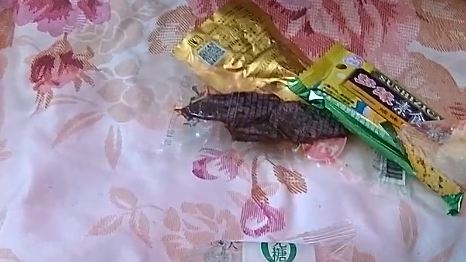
Query: Of the yellow-green bar near (369, 113) and the dark brown snack near (270, 122), how many sit further left in the photo than the dark brown snack near (270, 122): none or one?
Result: none
Query: If you tore the picture into two strips with a vertical tear separating the gold packet near (235, 43) from the yellow-green bar near (369, 113), which strip would the gold packet near (235, 43) be on, the left or right strip?
Result: left
Query: After a quarter turn clockwise of the image, which of the dark brown snack near (270, 122) or the gold packet near (235, 43) lies closer to the left edge?
Result: the dark brown snack
